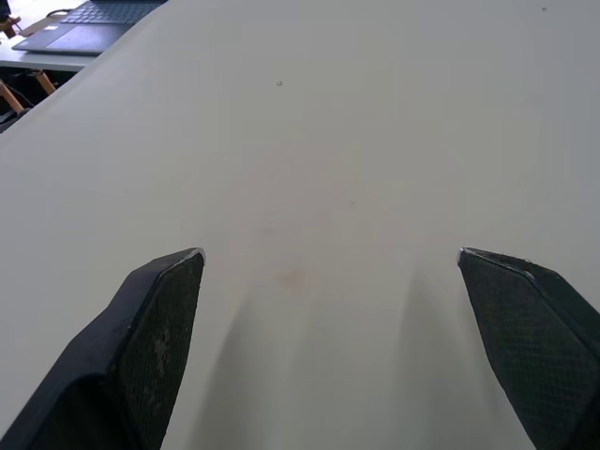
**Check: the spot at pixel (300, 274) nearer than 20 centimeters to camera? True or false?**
True

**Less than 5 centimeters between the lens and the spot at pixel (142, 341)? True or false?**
False

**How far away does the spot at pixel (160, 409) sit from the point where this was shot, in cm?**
About 6.9 centimeters

